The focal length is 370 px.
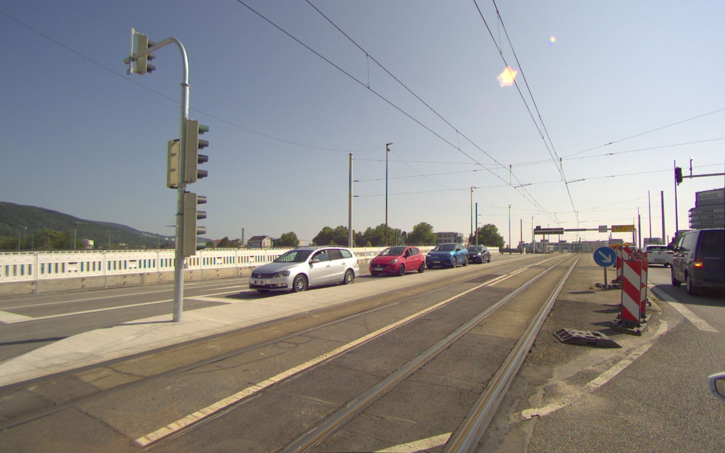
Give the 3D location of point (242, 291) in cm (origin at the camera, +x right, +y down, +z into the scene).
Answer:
(-410, 201, 1238)

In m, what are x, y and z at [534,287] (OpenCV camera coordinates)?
(5.18, 1.72, 11.36)

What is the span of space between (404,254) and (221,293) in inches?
375

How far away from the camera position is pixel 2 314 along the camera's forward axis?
8841mm

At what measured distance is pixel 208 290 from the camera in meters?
12.9

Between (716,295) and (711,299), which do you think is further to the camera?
(716,295)

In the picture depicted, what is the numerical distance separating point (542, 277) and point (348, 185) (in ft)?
74.1

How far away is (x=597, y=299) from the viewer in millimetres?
9295

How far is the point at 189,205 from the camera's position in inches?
273

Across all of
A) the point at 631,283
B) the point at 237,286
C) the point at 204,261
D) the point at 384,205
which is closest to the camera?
the point at 631,283

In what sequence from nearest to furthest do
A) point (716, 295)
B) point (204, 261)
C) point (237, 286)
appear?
point (716, 295) → point (237, 286) → point (204, 261)

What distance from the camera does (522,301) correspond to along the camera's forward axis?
892 cm

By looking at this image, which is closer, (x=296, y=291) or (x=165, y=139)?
(x=165, y=139)

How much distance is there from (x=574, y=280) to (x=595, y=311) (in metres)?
5.87

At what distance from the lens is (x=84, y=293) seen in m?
13.2

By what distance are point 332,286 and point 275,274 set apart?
1.85 meters

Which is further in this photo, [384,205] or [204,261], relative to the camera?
[384,205]

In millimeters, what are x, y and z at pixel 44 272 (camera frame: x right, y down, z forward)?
(-11768, 1538, 13632)

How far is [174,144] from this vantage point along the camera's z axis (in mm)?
7116

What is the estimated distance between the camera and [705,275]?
1010cm

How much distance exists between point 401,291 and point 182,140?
6.79 metres

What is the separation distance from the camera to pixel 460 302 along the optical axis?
8.89 m

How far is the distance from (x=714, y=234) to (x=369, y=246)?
24.1 metres
